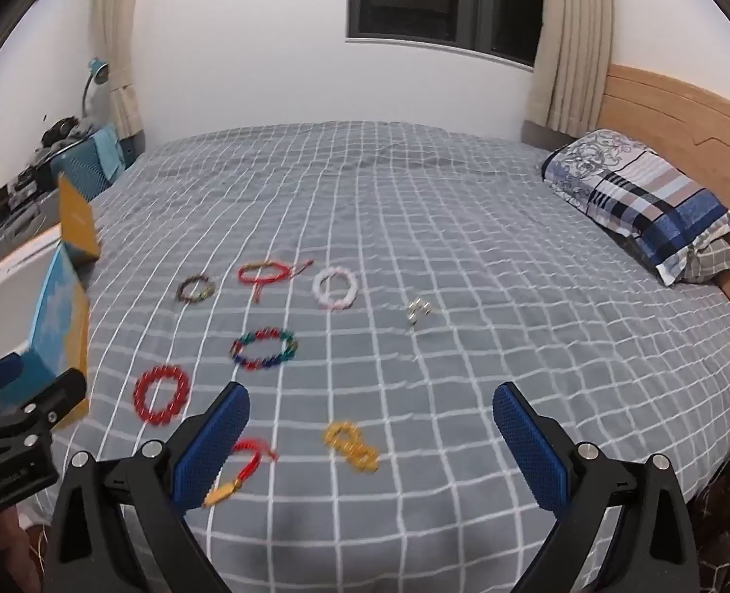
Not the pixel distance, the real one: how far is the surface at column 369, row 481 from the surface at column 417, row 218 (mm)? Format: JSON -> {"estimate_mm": 502}
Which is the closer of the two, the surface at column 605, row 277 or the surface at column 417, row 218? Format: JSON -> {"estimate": "surface at column 605, row 277"}
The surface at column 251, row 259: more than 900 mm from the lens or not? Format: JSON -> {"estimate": false}
